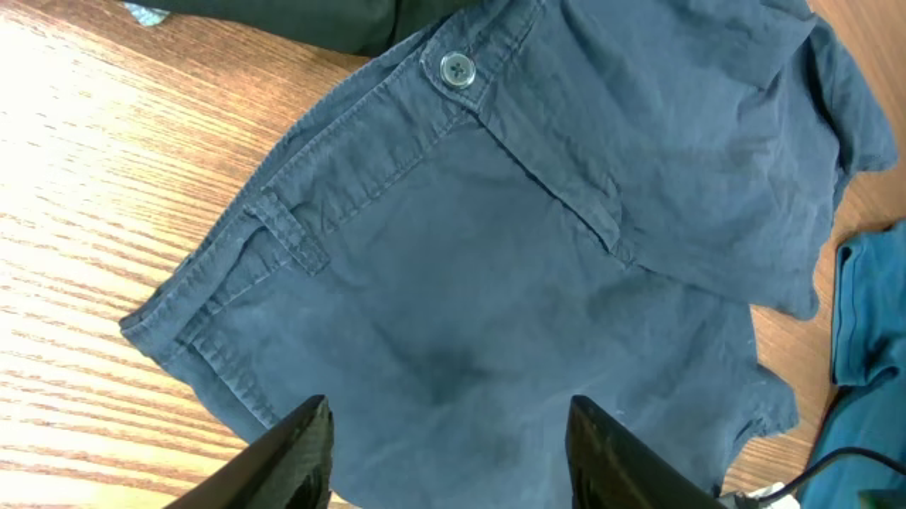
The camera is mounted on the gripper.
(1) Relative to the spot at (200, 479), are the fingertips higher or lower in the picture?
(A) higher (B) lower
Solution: A
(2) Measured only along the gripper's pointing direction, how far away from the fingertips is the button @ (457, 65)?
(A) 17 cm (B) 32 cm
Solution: A
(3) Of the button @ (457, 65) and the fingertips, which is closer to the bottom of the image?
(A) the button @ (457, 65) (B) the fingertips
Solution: B
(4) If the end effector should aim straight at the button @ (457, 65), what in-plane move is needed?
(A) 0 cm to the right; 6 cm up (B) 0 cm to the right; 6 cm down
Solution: A
